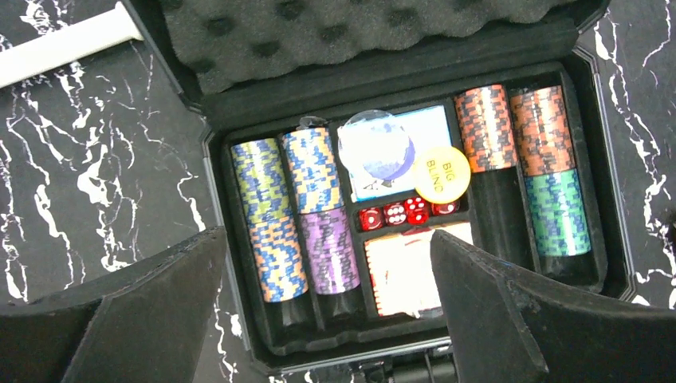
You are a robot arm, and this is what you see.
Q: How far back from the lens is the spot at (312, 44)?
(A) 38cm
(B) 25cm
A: B
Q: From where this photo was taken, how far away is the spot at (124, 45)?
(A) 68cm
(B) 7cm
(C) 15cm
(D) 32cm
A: D
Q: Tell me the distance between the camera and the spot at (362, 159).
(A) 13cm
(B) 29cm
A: B
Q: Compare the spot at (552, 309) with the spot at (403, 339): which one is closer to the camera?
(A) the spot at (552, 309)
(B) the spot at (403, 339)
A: A
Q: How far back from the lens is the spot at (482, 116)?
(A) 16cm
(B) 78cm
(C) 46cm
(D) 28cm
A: D
